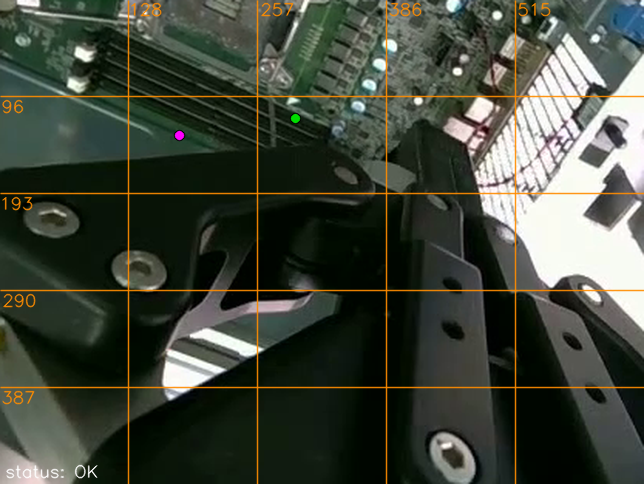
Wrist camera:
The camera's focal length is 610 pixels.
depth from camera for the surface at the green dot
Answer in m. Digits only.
0.370

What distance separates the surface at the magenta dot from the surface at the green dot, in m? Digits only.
0.075

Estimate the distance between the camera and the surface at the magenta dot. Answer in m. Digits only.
0.387

